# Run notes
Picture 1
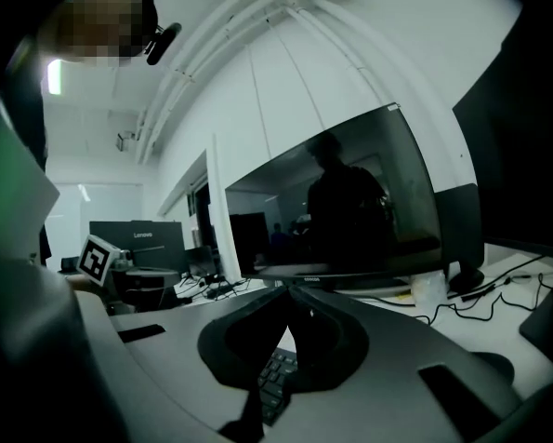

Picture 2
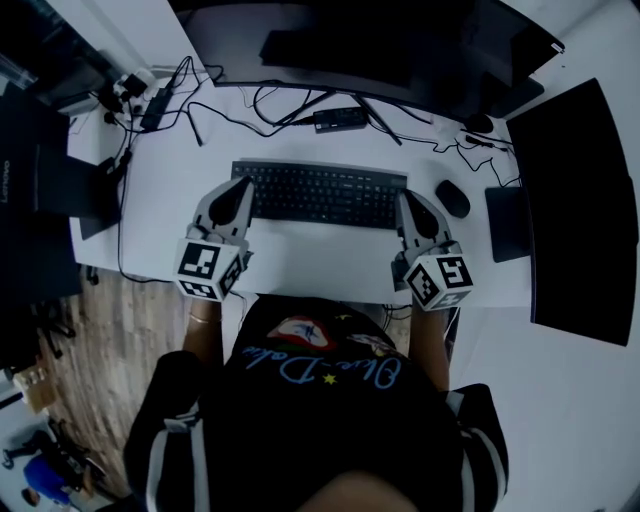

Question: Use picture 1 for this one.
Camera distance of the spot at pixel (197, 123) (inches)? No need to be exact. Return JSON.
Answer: {"result_in": 46}

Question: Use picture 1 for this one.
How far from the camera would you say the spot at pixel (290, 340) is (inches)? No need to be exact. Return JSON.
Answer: {"result_in": 11}

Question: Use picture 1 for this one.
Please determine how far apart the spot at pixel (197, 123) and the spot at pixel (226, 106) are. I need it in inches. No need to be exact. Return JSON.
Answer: {"result_in": 20}

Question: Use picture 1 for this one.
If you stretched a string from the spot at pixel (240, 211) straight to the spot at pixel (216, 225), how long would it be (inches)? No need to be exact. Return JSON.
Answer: {"result_in": 21}

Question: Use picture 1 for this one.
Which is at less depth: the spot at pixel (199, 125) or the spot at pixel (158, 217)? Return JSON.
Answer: {"result": "spot at pixel (199, 125)"}

